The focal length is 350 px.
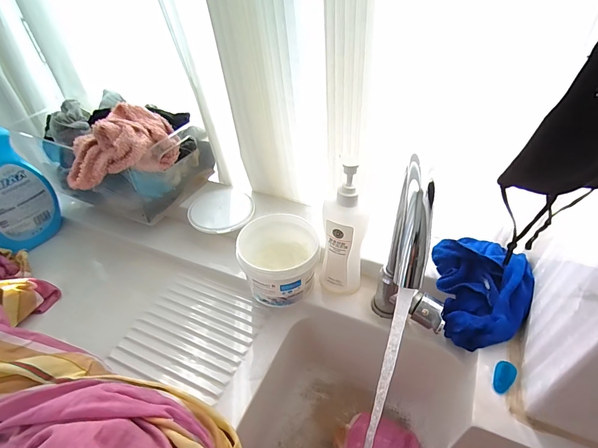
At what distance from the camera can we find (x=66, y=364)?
42.6cm

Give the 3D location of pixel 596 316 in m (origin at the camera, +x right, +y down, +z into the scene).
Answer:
(0.254, 0.079, 0.301)

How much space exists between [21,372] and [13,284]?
0.557ft

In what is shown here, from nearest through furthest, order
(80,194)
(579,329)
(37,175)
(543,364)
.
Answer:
(579,329) < (543,364) < (37,175) < (80,194)

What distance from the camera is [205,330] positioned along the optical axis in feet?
1.738

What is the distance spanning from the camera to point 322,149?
1.892 feet

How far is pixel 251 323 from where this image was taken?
545mm

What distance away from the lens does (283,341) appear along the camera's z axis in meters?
0.529

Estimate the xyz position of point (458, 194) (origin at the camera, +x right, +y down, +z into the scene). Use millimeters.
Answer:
(246, -46, 541)

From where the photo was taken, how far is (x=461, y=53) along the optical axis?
0.449 m

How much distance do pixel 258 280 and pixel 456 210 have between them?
0.323m

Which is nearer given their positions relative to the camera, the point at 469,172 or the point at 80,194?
the point at 469,172

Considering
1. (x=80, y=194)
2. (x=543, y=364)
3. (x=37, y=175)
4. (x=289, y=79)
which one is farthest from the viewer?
(x=80, y=194)

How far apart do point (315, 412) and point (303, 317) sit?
16.7 centimetres

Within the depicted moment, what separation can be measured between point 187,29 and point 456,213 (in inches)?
19.66

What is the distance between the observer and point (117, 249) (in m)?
0.799

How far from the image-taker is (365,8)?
0.409m

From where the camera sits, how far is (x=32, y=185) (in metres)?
0.637

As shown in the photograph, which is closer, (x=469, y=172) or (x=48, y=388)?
(x=48, y=388)

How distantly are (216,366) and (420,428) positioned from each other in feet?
1.071

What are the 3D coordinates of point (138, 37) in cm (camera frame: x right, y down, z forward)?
(-38.9, -45.3, 85.4)

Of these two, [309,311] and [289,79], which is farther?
[309,311]

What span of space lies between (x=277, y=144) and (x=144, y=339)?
36.8 centimetres
